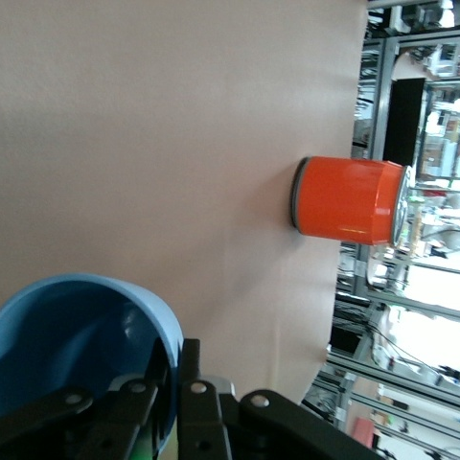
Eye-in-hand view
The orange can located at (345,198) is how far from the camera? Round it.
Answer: roughly 73 cm
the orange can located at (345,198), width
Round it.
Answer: roughly 22 cm
